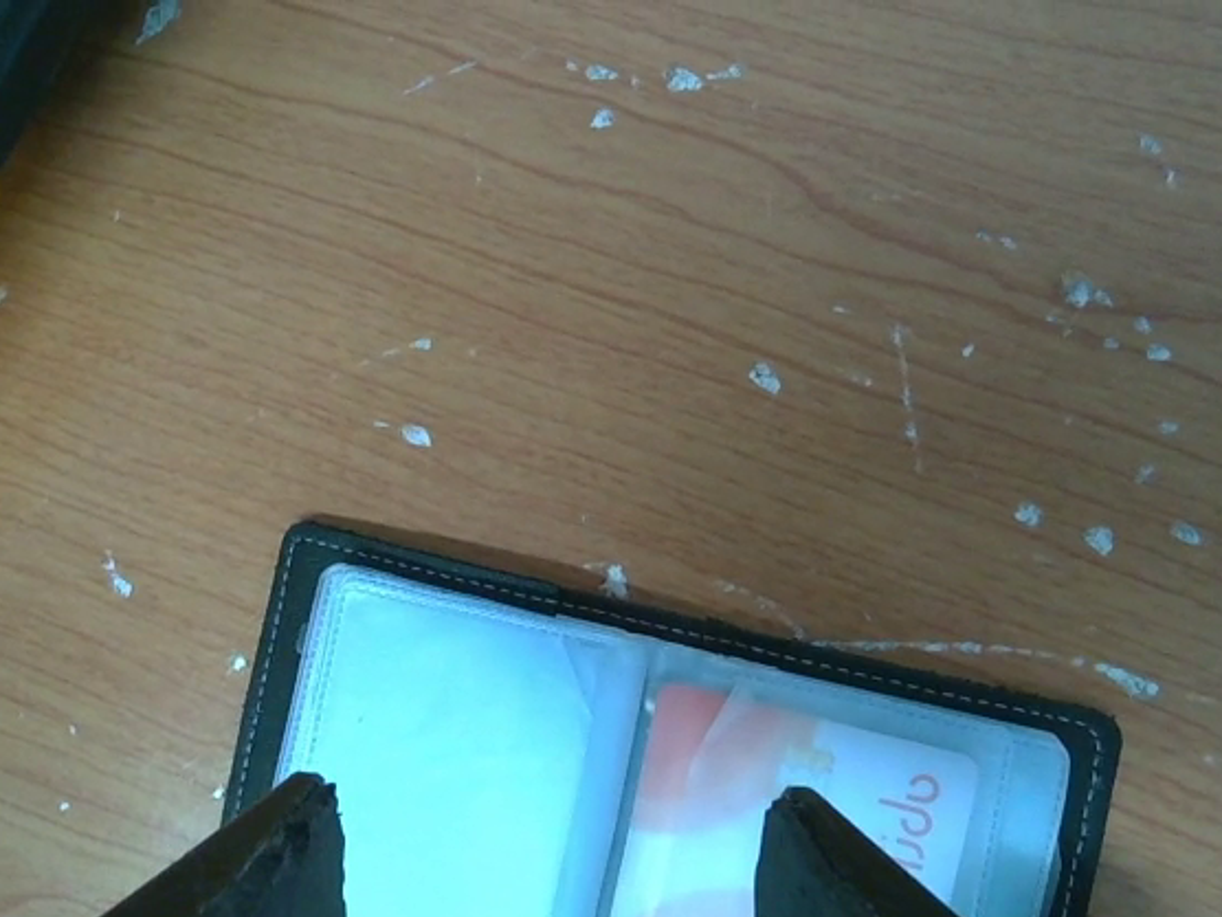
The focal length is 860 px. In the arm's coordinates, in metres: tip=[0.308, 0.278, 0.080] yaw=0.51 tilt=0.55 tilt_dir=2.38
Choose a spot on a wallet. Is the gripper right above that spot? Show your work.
Wallet: pixel (559, 764)
Going straight down, the gripper lands at: (619, 720)
Error right in the picture: about -0.010 m
Error up in the picture: about -0.008 m
Picture right, in the arm's axes = (cos(yaw), sin(yaw)) = (cos(0.51), sin(0.51)) = (0.873, 0.488)
Picture up, in the arm's axes = (-sin(yaw), cos(yaw)) = (-0.488, 0.873)
Move = error right * picture right + error up * picture up = -0.010 * (0.873, 0.488) + (-0.008) * (-0.488, 0.873) = (-0.005, -0.012) m
New position = tip + move = (0.308, 0.278) + (-0.005, -0.012) = (0.303, 0.266) m
Distance to move = sqrt((-0.005)^2 + (-0.012)^2) = 0.013 m
Lined up (within 0.02 m)? 0.013 < 0.02, so yes
